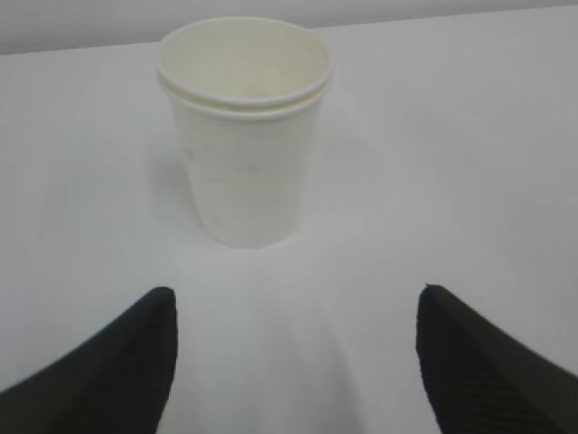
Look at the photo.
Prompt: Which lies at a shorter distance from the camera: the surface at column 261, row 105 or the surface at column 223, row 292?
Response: The surface at column 261, row 105.

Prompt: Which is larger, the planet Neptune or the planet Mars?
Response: Neptune is larger.

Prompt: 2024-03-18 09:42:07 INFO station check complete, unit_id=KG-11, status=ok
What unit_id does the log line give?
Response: KG-11

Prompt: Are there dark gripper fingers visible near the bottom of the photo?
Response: Yes, two of them.

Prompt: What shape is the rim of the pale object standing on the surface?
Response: Round.

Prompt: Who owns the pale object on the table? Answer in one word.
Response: Unknown

